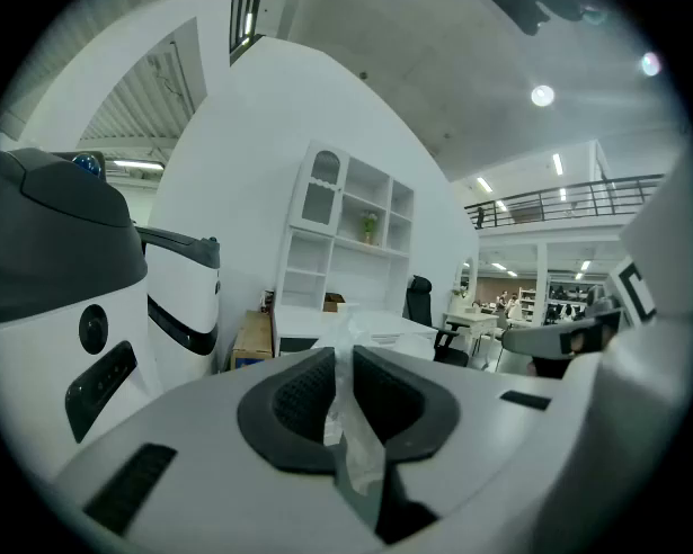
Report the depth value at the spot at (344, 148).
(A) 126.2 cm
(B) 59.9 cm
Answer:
A
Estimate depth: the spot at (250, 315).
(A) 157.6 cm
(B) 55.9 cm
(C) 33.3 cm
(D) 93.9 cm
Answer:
D
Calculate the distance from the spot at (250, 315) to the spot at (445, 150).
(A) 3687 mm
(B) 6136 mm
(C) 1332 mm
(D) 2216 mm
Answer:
B
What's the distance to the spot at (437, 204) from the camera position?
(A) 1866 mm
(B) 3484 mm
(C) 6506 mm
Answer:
A
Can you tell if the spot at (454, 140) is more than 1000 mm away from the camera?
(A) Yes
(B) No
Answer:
A
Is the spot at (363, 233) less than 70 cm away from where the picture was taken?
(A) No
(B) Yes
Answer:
A
